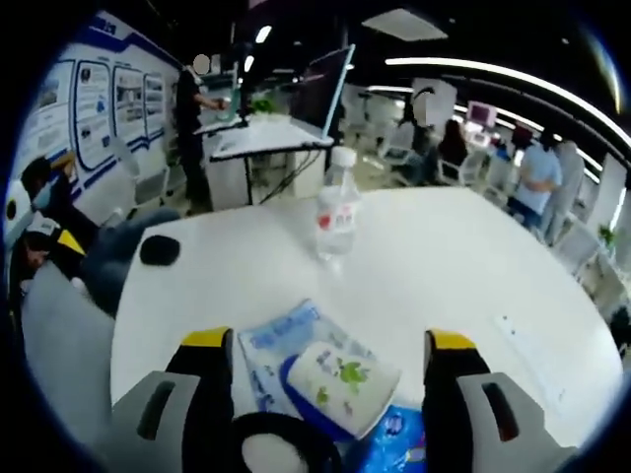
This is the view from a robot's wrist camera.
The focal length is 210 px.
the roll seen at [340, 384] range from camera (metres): 0.129
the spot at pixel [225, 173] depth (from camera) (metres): 1.548
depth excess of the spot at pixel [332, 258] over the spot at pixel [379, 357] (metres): 0.128
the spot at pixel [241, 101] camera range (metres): 1.102
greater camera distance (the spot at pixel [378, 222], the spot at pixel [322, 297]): spot at pixel [378, 222]
